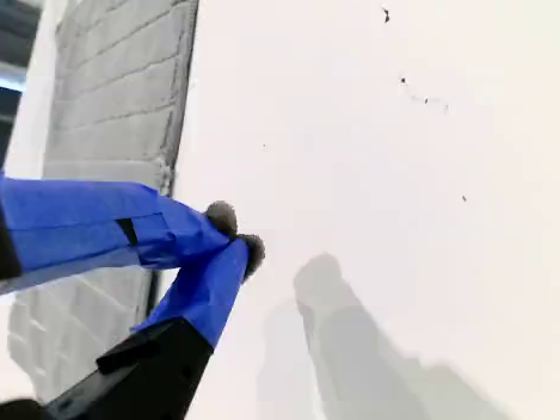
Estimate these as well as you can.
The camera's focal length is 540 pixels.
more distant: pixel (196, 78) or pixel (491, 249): pixel (196, 78)
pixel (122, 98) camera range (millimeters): 307
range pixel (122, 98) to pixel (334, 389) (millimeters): 226
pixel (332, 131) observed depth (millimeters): 150
